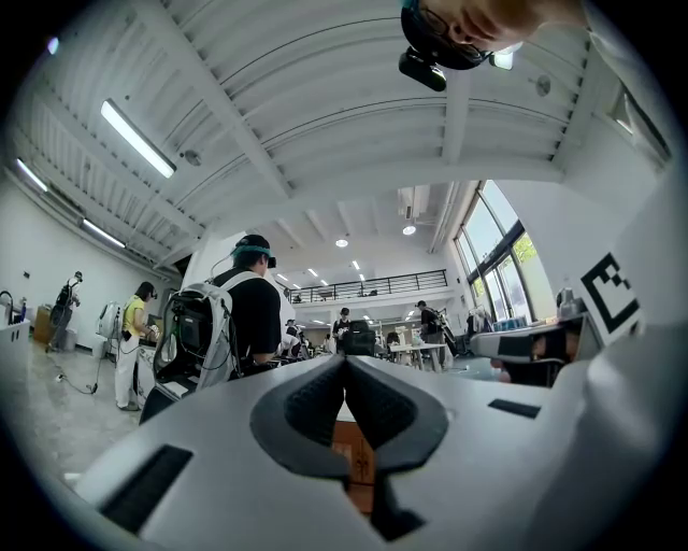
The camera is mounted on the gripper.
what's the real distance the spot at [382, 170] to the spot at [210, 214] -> 2.70 meters
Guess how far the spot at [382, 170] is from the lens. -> 1.62 meters
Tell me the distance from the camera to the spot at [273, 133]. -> 1.26 meters
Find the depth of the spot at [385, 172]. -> 1.60 meters
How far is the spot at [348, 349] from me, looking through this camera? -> 2.35 meters
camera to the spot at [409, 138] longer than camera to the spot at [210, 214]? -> no
